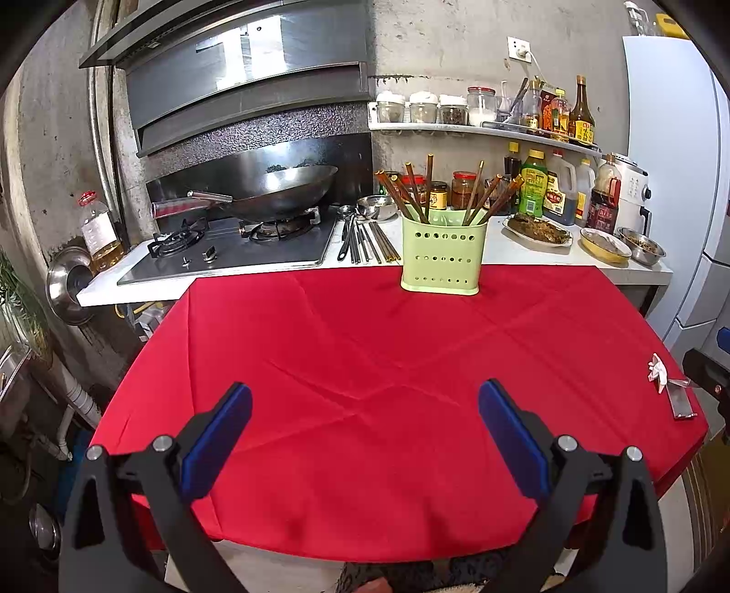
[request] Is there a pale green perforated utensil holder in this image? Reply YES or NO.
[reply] YES
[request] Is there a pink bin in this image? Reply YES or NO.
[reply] NO
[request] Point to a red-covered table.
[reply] [388, 365]
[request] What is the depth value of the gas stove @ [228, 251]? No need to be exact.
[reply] 683 mm
